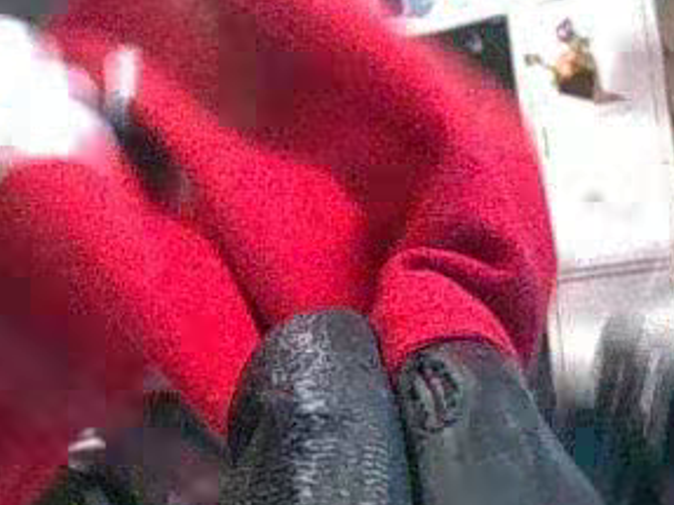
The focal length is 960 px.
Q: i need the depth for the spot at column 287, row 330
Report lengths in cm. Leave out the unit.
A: 8.4
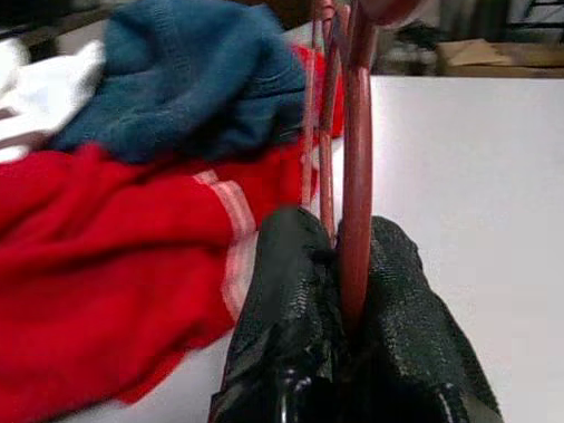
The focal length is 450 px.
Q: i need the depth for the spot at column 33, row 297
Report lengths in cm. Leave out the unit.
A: 19.4
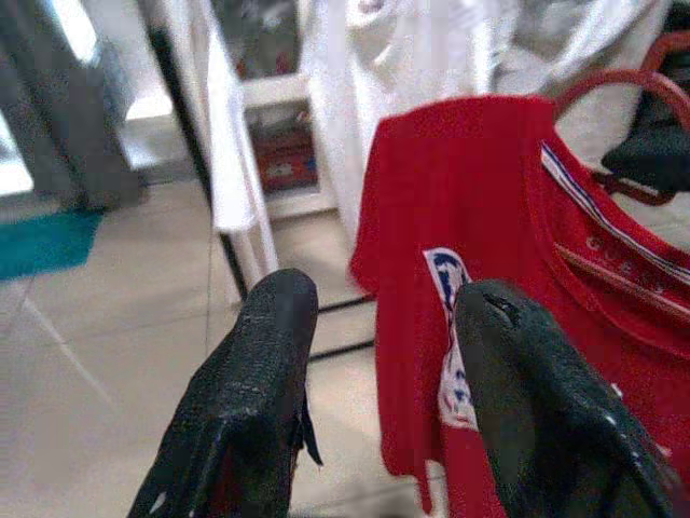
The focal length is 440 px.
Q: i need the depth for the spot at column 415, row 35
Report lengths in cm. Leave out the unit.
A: 61.7
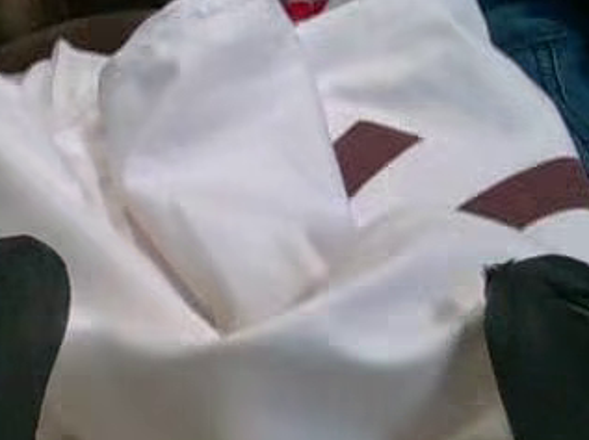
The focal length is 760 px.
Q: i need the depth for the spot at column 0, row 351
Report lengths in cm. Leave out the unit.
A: 7.6
